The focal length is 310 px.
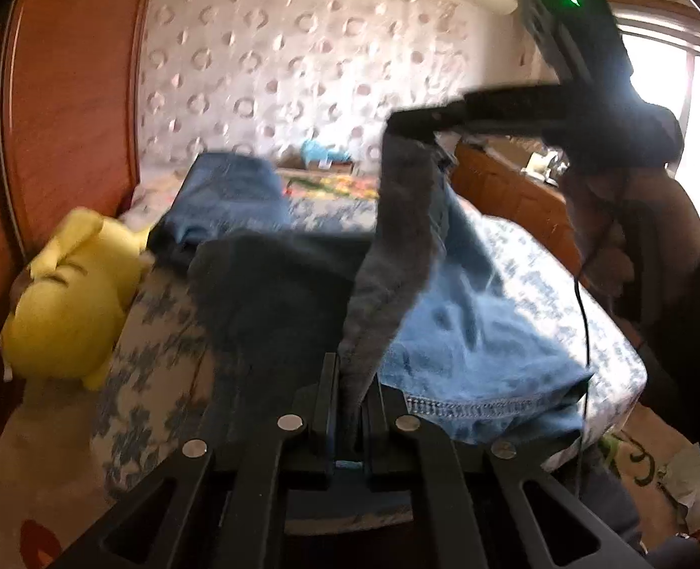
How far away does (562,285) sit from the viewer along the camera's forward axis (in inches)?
17.13

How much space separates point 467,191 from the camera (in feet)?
6.891

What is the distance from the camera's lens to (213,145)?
1.737 metres

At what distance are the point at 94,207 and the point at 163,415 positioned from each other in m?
0.874

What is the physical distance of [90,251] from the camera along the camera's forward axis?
39.9 centimetres

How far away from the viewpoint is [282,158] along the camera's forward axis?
1936mm

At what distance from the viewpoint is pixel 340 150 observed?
2.010 m

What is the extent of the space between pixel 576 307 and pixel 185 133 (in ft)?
6.992

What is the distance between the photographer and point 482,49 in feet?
5.521

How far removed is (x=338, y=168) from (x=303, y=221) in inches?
61.80

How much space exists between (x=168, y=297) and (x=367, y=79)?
6.638ft

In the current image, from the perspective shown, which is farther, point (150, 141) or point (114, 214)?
point (150, 141)

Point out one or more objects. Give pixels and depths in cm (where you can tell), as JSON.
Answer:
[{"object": "yellow plush toy", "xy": [66, 322]}, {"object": "bed", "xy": [156, 352], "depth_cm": 22.0}, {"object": "wooden wardrobe", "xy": [71, 102]}, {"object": "blue denim pants", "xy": [462, 331]}]

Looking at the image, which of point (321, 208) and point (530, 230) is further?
point (530, 230)

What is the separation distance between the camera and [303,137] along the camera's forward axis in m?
1.891

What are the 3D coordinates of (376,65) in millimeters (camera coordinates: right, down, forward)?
(172, -1443, 1685)

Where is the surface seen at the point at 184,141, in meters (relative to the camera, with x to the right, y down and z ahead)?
(-1.070, -0.933, 1.657)
